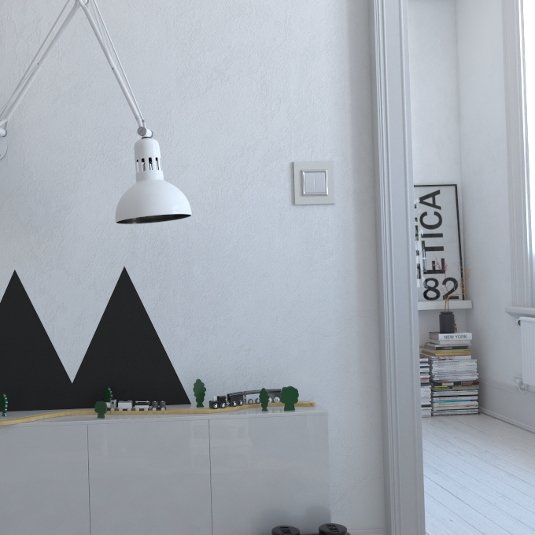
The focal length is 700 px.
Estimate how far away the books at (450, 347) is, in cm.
483.2
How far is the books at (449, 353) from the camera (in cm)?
481.5
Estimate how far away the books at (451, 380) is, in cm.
477.2
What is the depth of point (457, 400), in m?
4.797
